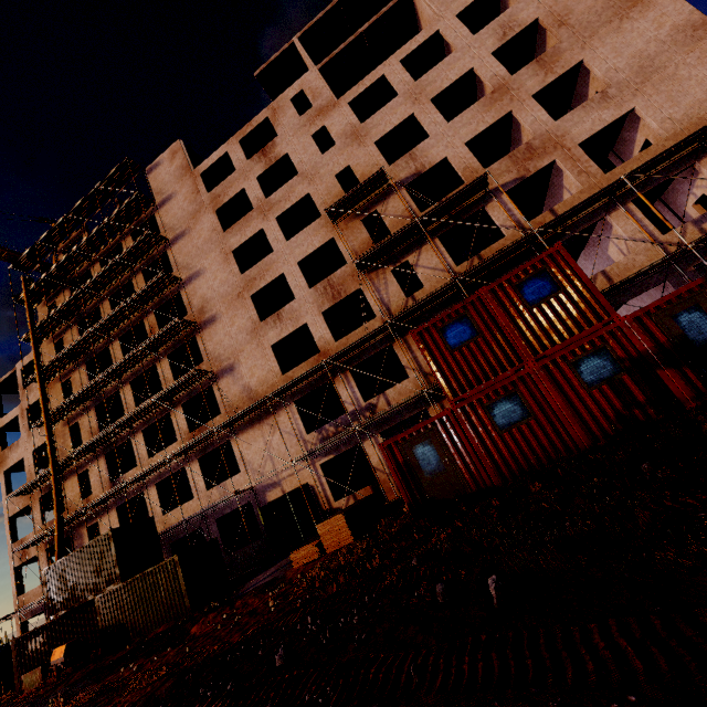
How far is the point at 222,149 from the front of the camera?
1073 inches

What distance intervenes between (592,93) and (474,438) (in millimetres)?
22033

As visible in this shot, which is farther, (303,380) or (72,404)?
(72,404)

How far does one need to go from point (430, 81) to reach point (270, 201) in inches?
492

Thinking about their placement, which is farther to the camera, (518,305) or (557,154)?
(557,154)

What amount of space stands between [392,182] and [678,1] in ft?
52.3

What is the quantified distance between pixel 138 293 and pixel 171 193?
9.16 meters

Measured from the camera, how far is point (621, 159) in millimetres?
20516

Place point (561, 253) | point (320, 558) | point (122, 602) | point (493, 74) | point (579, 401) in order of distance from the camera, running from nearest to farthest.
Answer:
point (579, 401)
point (561, 253)
point (320, 558)
point (122, 602)
point (493, 74)

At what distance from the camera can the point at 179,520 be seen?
2077cm

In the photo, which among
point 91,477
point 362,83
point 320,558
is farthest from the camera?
point 91,477

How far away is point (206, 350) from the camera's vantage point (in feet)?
79.5

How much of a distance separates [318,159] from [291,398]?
15942 mm

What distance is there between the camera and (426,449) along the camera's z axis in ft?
34.1

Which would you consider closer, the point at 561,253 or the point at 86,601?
the point at 561,253

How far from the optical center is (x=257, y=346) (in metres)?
23.0

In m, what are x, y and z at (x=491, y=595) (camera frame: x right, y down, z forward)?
(1.66, 2.93, 4.27)

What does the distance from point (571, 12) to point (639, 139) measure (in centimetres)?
786

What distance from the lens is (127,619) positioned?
16.6m

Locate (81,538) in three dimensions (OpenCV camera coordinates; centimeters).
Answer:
(-1996, 1356, 2591)

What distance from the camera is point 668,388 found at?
8570mm

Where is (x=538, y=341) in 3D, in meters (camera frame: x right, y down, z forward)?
(5.11, -0.32, 9.77)

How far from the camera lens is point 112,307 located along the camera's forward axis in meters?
29.2
